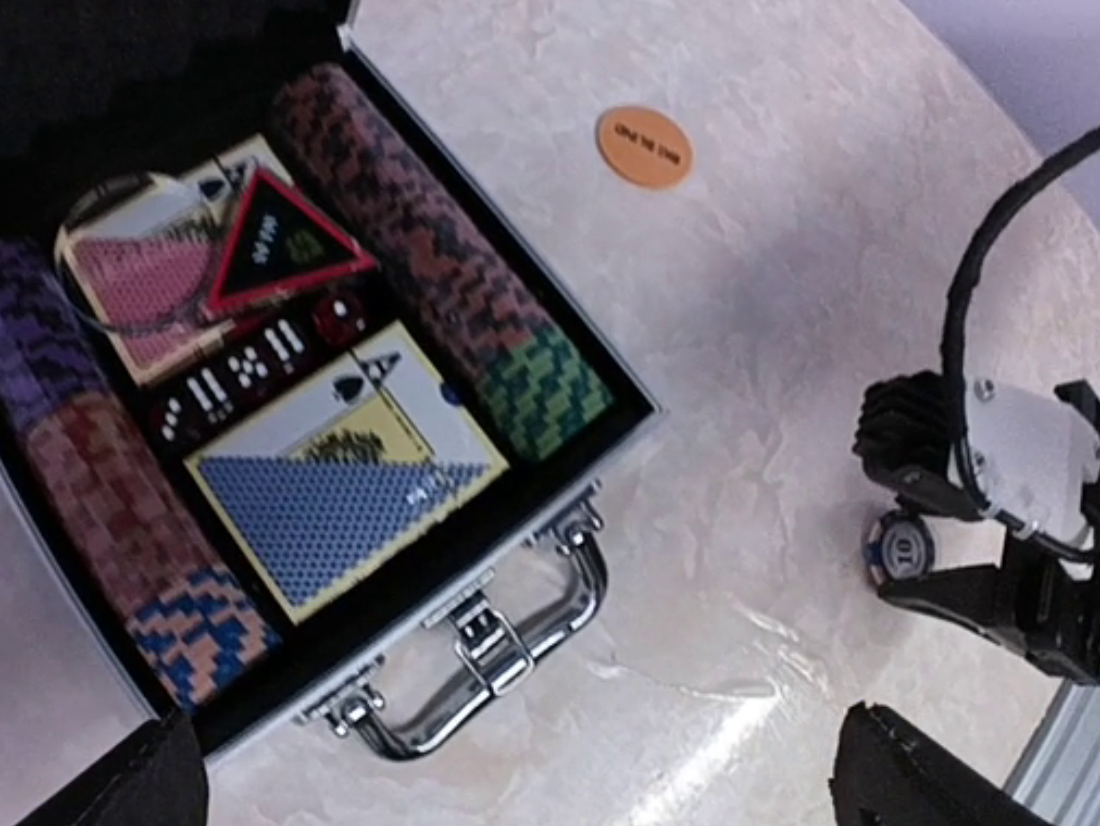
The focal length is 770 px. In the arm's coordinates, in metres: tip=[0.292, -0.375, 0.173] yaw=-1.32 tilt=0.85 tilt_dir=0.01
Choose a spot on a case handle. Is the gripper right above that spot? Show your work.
Case handle: at (496, 651)
Where the gripper would land: (389, 704)
Offset right in the picture ≈ 0.036 m
Offset up in the picture ≈ 0.019 m
Picture right, in the arm's axes = (cos(yaw), sin(yaw)) = (cos(-1.32), sin(-1.32)) = (0.248, -0.969)
Picture up, in the arm's axes = (-sin(yaw), cos(yaw)) = (0.969, 0.248)
Move = offset right * picture right + offset up * picture up = 0.036 * (0.248, -0.969) + 0.019 * (0.969, 0.248) = (0.027, -0.030) m
Goal = tip + move = (0.292, -0.375) + (0.027, -0.030) = (0.319, -0.405) m
Length of the move = sqrt(0.027^2 + (-0.030)^2) = 0.040 m
Lined up (within 0.02 m)? 0.040 >= 0.02, so no
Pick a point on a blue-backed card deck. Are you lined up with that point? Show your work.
Blue-backed card deck: at (322, 483)
Where the gripper would land: (389, 704)
Offset right in the picture ≈ -0.025 m
Offset up in the picture ≈ 0.072 m
Picture right, in the arm's axes = (cos(yaw), sin(yaw)) = (cos(-1.32), sin(-1.32)) = (0.248, -0.969)
Picture up, in the arm's axes = (-sin(yaw), cos(yaw)) = (0.969, 0.248)
Move = offset right * picture right + offset up * picture up = -0.025 * (0.248, -0.969) + 0.072 * (0.969, 0.248) = (0.064, 0.042) m
Goal = tip + move = (0.292, -0.375) + (0.064, 0.042) = (0.356, -0.333) m
Length of the move = sqrt(0.064^2 + 0.042^2) = 0.077 m
Lined up (within 0.02 m)? 0.077 >= 0.02, so no
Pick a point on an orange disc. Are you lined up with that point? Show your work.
Orange disc: at (646, 146)
Where the gripper would land: (389, 704)
Offset right in the picture ≈ 0.116 m
Offset up in the picture ≈ 0.247 m
Picture right, in the arm's axes = (cos(yaw), sin(yaw)) = (cos(-1.32), sin(-1.32)) = (0.248, -0.969)
Picture up, in the arm's axes = (-sin(yaw), cos(yaw)) = (0.969, 0.248)
Move = offset right * picture right + offset up * picture up = 0.116 * (0.248, -0.969) + 0.247 * (0.969, 0.248) = (0.268, -0.051) m
Goal = tip + move = (0.292, -0.375) + (0.268, -0.051) = (0.560, -0.426) m
Length of the move = sqrt(0.268^2 + (-0.051)^2) = 0.273 m
Lined up (within 0.02 m)? 0.273 >= 0.02, so no
